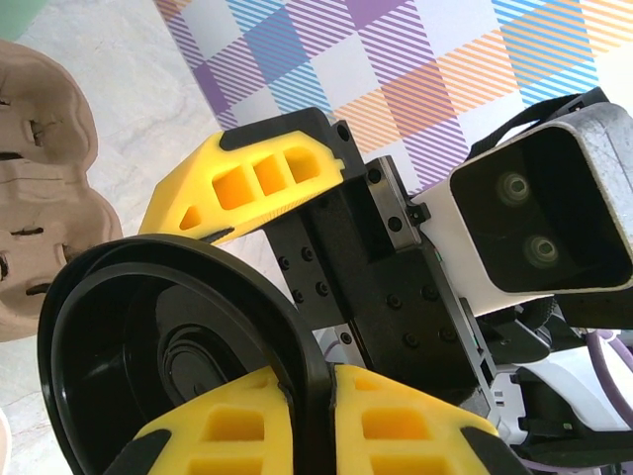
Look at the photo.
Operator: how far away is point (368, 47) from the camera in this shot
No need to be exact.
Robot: 588 mm
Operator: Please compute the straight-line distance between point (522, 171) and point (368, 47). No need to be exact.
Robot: 560 mm
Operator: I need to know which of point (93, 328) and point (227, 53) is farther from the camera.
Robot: point (227, 53)
